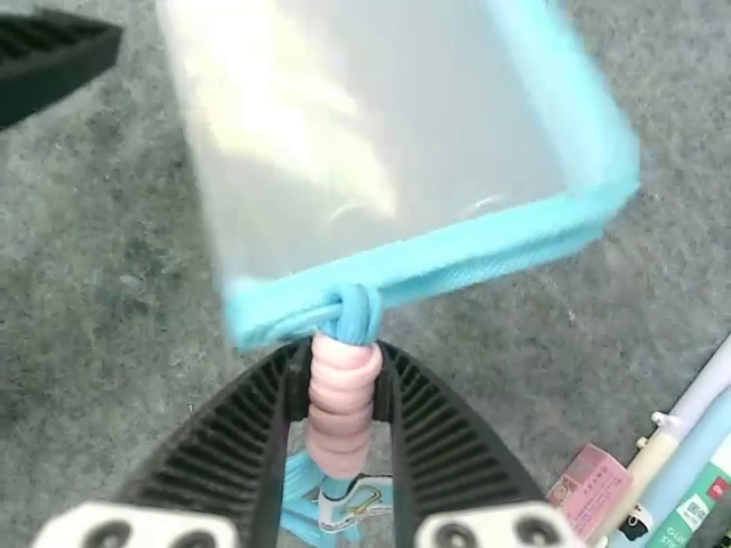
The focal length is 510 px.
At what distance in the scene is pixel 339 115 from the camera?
0.206 m

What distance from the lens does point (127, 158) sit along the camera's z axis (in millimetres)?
202

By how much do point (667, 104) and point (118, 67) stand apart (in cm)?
23.4

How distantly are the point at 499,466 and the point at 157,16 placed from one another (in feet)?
0.688

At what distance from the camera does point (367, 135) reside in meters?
0.201

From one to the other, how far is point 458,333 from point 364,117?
0.316ft

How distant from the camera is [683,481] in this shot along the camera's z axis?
208 millimetres

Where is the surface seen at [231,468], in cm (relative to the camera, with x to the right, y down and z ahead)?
(-2.5, 3.3, 8.7)

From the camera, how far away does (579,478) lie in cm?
21.0

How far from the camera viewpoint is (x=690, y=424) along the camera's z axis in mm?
216

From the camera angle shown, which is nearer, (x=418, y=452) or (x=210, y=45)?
(x=418, y=452)

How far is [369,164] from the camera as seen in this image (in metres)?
0.200

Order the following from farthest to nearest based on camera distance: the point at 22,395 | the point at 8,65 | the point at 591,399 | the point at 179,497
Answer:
the point at 591,399, the point at 22,395, the point at 8,65, the point at 179,497

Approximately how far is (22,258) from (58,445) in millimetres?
73

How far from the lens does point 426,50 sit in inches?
8.32

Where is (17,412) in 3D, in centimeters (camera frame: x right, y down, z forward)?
(-13.7, 5.3, 19.6)

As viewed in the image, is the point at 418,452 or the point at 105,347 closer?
the point at 418,452

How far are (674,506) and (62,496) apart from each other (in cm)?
24.0

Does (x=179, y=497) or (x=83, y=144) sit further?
(x=83, y=144)

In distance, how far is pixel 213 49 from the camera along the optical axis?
20.9cm

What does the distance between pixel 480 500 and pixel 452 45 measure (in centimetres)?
18.5

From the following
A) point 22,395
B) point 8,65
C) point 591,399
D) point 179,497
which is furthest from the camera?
point 591,399

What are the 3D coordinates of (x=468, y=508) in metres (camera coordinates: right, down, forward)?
(0.014, 0.037, 0.081)
